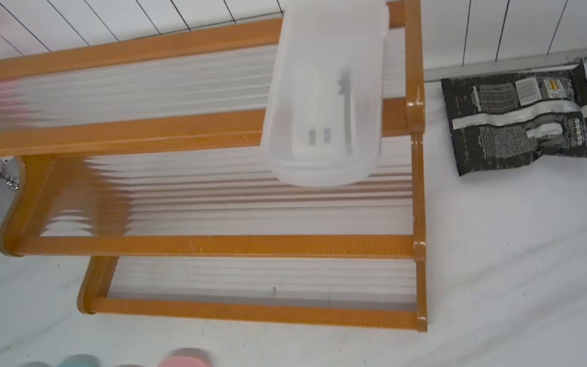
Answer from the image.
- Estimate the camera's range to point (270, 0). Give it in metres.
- Approximately 0.557 metres
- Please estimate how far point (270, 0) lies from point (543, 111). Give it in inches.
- Approximately 16.3 inches
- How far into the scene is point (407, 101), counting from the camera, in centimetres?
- Approximately 22.0 centimetres
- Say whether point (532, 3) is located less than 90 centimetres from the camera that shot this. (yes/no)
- Yes
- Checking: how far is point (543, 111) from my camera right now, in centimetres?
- Approximately 47.0 centimetres
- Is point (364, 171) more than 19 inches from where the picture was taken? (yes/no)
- No
